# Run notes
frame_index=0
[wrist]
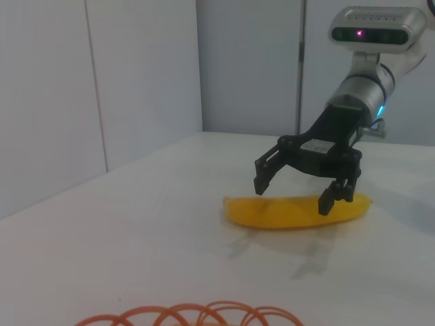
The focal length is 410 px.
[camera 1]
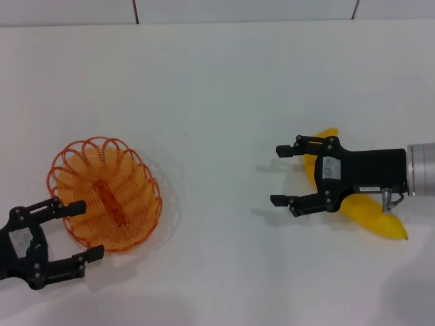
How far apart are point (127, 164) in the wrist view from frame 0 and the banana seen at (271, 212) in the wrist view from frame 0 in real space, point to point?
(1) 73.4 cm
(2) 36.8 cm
(2)
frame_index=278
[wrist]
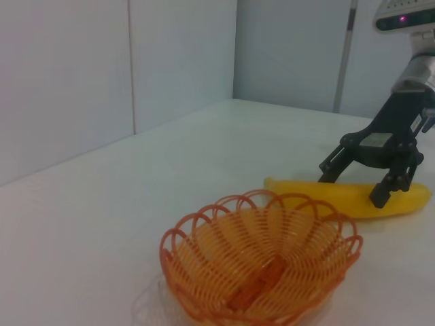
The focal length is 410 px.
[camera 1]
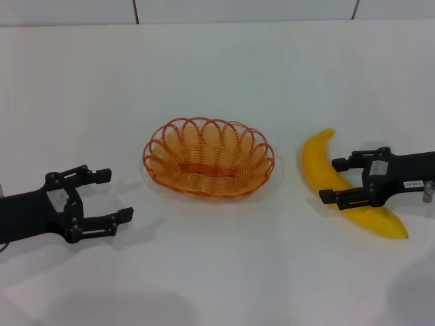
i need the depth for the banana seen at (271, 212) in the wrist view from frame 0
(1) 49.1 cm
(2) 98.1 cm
(1)
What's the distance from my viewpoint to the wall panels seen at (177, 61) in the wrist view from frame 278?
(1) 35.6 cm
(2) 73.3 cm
(2)
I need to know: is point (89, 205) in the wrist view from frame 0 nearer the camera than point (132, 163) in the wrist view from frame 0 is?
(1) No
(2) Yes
(2)
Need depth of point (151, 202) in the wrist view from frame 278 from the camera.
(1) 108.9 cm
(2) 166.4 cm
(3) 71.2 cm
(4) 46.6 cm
(4)
